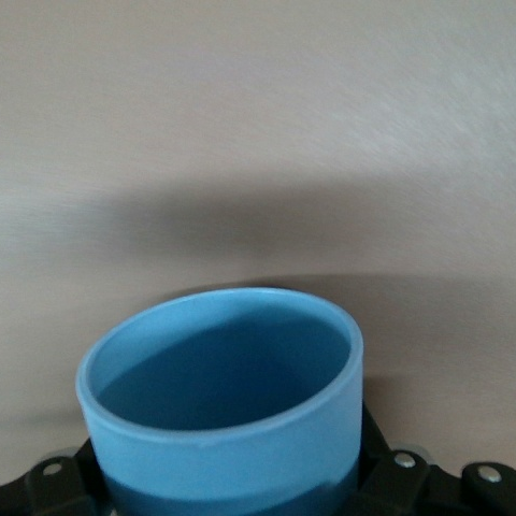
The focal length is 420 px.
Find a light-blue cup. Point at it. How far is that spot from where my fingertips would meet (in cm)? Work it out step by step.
Where the fingertips would meet: at (242, 411), depth ≈ 16.4 cm
Light-blue cup: at (220, 398), depth ≈ 15.5 cm
Ahead = object depth - fingertip depth = 15.5 - 16.4 = -0.9 cm
Right of the fingertips ≈ -0.8 cm
Down from the fingertips ≈ -0.8 cm
Straight-line distance = √(ahead² + right² + down²) = √((-0.9)² + (-0.8)² + (-0.8)²) = 1.4 cm
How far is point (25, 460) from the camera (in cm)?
19.4
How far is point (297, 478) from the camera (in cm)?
9.4
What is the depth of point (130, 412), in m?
0.13
